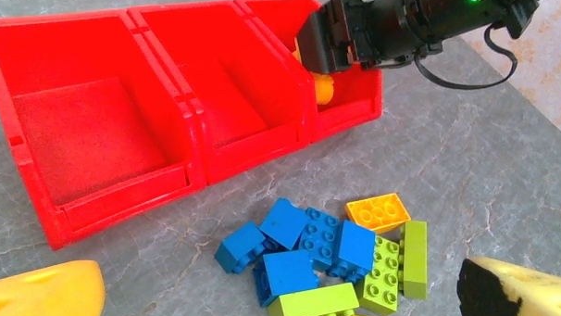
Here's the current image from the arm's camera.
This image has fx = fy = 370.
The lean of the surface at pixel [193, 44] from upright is 2 deg.
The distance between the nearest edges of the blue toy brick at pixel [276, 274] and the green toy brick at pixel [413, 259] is 8 centimetres.
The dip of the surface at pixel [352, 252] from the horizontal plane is 1 deg.
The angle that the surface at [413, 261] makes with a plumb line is 60 deg.
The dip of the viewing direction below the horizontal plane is 49 deg.
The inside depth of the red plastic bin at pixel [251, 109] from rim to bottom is 8 centimetres.
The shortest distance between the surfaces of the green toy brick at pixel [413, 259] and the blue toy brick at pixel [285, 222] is 9 centimetres.
